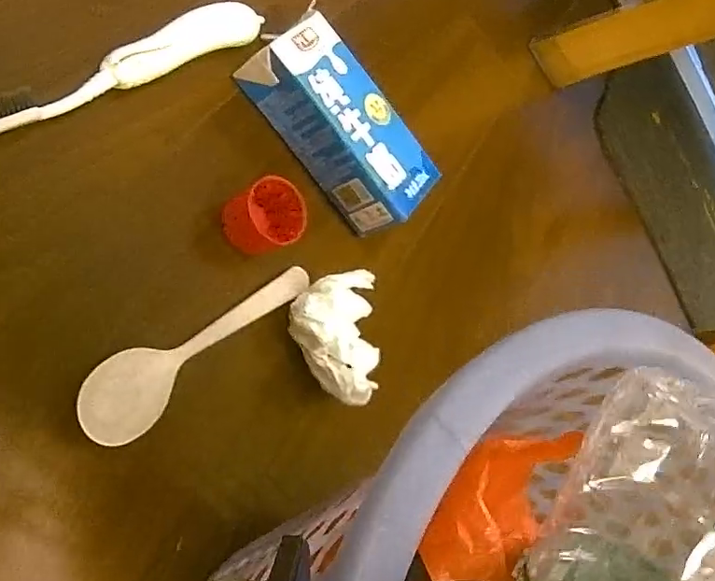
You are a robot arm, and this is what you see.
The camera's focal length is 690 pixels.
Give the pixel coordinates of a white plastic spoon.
(x=164, y=374)
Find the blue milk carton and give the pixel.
(x=342, y=131)
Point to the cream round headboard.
Cream round headboard not found
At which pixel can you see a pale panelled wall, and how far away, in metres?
Not in view
